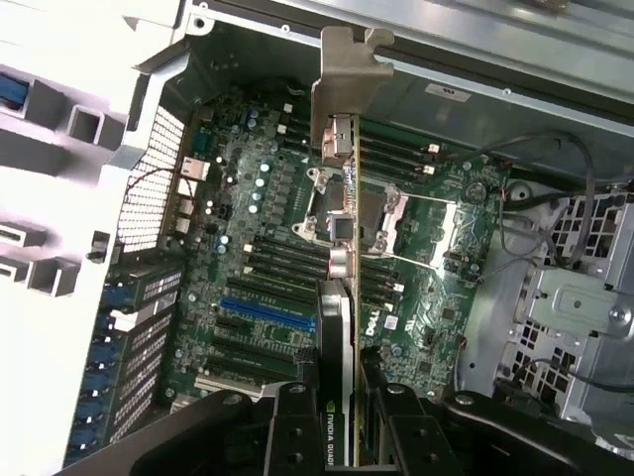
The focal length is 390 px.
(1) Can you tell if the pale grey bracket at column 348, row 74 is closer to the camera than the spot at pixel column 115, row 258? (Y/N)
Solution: Y
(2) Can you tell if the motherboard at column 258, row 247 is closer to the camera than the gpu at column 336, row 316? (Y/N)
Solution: N
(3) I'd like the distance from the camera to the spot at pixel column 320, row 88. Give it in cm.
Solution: 13.1 centimeters or so.
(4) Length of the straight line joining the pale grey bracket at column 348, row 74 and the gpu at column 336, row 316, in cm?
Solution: I get 8.2 centimeters.
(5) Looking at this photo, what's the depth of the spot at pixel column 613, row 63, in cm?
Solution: Approximately 40.8 centimeters.
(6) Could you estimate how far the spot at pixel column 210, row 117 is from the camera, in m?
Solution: It's about 0.348 meters away.
